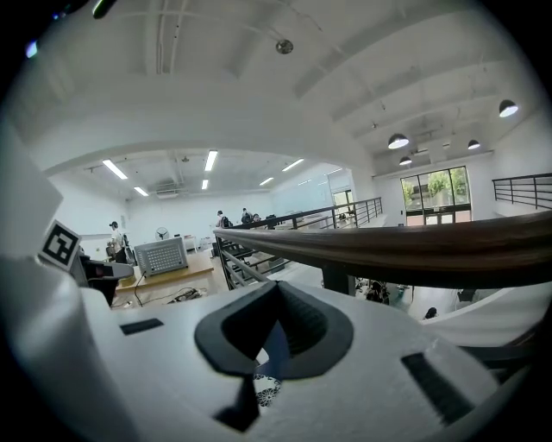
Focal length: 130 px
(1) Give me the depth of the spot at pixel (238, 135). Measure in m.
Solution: 1.65
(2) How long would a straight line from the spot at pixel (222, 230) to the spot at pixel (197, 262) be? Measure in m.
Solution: 0.44
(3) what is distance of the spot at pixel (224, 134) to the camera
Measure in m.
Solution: 1.53
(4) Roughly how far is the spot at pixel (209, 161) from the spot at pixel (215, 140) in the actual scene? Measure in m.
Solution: 2.08
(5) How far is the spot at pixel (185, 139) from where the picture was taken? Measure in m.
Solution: 1.25
